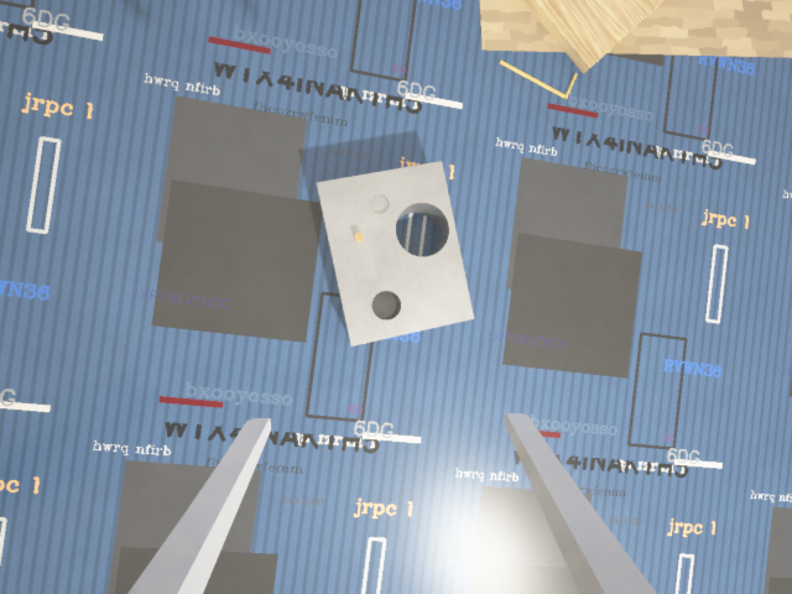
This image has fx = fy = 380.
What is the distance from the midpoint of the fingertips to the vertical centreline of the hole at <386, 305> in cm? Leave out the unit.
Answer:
3.8
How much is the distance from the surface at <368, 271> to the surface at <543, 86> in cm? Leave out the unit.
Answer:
27.6
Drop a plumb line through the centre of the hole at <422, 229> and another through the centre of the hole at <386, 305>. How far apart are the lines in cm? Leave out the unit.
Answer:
7.6
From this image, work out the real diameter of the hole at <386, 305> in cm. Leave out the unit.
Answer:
2.6
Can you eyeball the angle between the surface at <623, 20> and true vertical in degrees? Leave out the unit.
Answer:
90
